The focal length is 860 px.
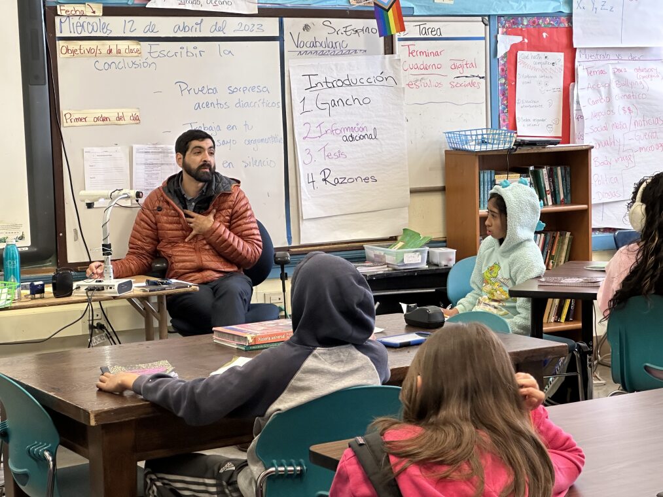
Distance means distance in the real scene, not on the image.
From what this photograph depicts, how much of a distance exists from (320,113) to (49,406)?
3095 millimetres

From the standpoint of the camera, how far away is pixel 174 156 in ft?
15.1

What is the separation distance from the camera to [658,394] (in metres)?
1.98

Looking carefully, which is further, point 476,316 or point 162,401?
point 476,316

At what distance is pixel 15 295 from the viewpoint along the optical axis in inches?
147

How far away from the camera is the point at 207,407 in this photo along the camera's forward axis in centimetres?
201

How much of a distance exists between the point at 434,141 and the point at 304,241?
1030mm

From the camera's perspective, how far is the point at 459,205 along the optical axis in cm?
514

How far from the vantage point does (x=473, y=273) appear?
13.5 ft

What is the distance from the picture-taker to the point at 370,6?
5.00 m

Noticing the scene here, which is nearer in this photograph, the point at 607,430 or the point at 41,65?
the point at 607,430

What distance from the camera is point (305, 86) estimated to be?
489cm

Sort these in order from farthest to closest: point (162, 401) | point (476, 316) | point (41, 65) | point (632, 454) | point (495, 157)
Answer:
point (495, 157)
point (41, 65)
point (476, 316)
point (162, 401)
point (632, 454)

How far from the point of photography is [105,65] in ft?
14.6

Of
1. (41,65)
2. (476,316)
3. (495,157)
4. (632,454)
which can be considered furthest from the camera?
(495,157)

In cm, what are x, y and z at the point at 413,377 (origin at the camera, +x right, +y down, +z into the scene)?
(13, 21, 139)

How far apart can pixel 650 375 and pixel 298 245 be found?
7.75ft

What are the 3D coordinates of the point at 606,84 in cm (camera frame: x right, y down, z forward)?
(177, -106, 556)

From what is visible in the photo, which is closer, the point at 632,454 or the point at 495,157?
the point at 632,454

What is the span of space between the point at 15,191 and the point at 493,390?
3.50 m

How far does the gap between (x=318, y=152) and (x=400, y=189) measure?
22.7 inches

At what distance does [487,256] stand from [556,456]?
8.56ft

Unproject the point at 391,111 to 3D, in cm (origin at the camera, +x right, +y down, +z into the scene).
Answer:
(36, -81, 510)
